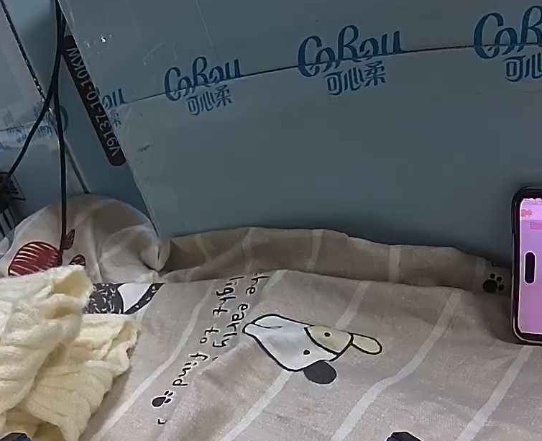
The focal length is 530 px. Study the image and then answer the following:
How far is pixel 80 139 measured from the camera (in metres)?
0.407

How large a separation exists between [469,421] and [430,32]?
6.43 inches

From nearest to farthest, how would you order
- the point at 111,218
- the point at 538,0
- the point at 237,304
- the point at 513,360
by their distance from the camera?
the point at 538,0 < the point at 513,360 < the point at 237,304 < the point at 111,218

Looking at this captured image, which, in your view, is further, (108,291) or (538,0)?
(108,291)

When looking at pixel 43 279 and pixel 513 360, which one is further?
pixel 43 279

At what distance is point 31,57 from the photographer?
36.7 cm

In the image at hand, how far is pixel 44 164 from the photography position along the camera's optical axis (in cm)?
43.7

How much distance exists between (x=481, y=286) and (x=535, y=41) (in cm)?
12.6

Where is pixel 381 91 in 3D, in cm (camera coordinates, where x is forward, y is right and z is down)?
(24.5, 5.2, -6.2)

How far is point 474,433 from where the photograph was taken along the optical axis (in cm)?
18.9

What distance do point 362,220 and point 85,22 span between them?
0.200m

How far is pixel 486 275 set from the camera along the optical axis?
26.1cm

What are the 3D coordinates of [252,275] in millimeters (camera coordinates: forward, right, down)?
(315, -11, 32)

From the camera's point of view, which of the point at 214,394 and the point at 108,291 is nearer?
the point at 214,394

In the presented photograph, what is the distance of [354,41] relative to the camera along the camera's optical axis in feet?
0.783

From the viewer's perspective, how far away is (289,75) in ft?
0.860

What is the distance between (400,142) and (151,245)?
20.9 cm

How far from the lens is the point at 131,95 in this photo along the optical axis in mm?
315

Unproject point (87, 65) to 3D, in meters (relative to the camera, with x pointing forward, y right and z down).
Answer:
(0.316, -0.112, -0.101)

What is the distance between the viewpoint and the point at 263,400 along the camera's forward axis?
0.236 metres

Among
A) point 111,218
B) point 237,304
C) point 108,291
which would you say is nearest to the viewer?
point 237,304

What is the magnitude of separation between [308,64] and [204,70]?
0.201 feet

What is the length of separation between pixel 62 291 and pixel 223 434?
0.114m
